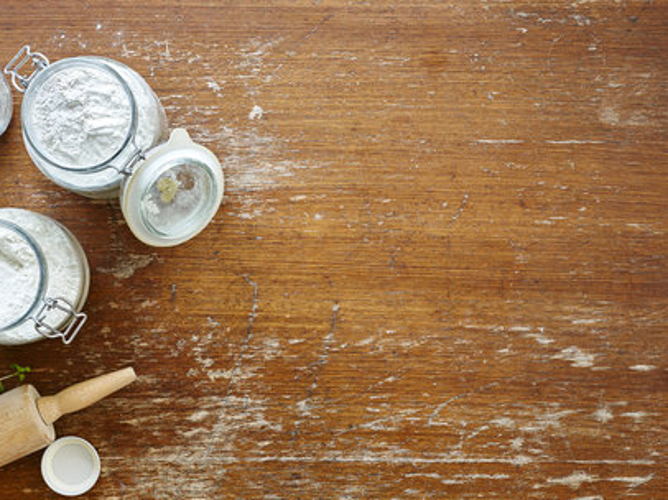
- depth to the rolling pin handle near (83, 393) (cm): 78.5
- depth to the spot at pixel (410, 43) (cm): 83.8
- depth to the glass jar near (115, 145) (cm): 72.7
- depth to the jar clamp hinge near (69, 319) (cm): 79.5
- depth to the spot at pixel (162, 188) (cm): 74.0
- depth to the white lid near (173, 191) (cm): 74.5
